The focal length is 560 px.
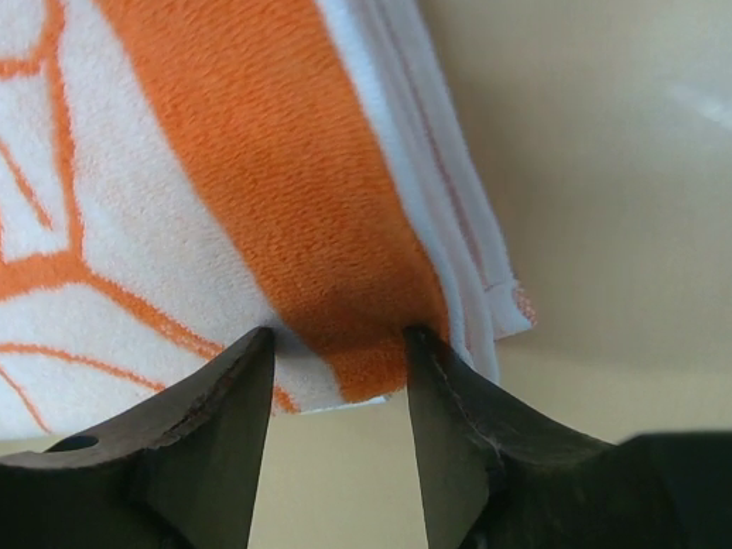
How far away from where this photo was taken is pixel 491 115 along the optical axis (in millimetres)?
116

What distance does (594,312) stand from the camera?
13.3 cm

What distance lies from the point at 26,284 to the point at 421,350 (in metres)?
0.132

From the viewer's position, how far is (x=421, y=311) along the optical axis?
5.55 inches

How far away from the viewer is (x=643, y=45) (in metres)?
0.102

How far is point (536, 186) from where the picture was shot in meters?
0.121

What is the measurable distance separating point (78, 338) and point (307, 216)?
0.099 meters

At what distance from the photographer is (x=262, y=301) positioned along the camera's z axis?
15.2 cm

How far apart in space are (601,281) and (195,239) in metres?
0.101

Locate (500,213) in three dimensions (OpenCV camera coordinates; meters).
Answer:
(0.031, -0.014, 0.127)

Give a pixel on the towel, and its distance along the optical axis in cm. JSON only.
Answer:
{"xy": [260, 164], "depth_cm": 13.0}

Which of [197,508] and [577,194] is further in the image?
[577,194]

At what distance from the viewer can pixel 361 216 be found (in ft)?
0.428

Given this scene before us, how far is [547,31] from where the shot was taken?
0.106 m

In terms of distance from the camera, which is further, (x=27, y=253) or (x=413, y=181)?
(x=27, y=253)

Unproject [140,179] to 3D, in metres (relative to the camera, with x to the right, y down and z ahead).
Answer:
(-0.058, -0.024, 0.141)

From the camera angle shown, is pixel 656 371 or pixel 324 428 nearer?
pixel 656 371

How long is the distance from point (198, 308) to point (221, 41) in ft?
0.246
